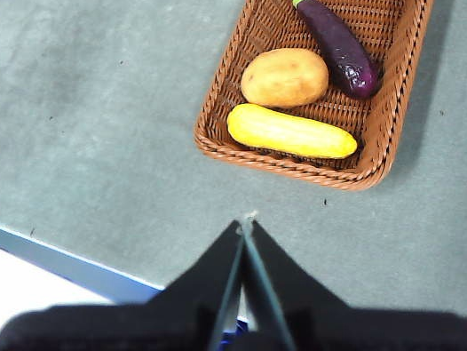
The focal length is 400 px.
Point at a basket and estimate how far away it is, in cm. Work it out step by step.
Position in the image: (225, 107)
Opposite edges: (235, 27), (415, 72)
Apparent size = √((415 − 235)² + (72 − 27)²) = 186 px
Real size ≈ 19.3 cm
Depth = focal length × real size ÷ apparent size = 400 × 19.3 ÷ 186 = 41.5 cm
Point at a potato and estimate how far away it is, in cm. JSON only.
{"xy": [285, 77], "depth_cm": 39.2}
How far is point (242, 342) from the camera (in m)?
0.069
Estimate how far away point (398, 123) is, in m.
0.351
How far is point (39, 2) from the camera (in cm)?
65.4
